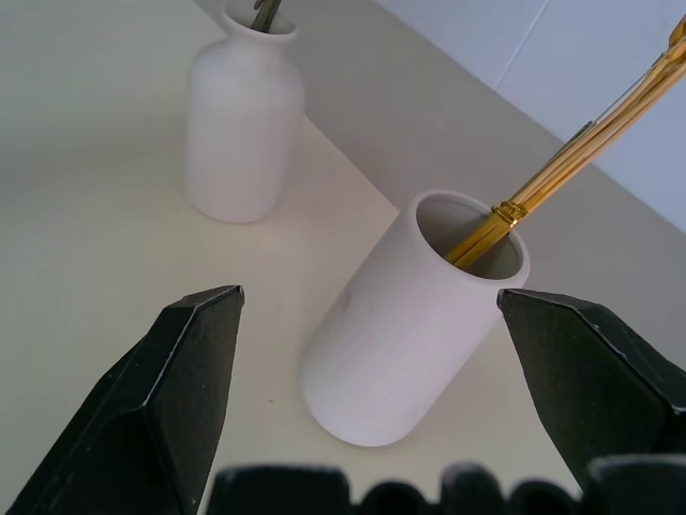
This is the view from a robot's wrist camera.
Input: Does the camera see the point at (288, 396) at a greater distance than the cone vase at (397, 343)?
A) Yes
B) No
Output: A) Yes
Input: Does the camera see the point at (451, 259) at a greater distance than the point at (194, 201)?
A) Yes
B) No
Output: B) No
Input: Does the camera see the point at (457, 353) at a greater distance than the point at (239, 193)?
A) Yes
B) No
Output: B) No
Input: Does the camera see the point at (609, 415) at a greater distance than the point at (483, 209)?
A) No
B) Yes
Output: A) No
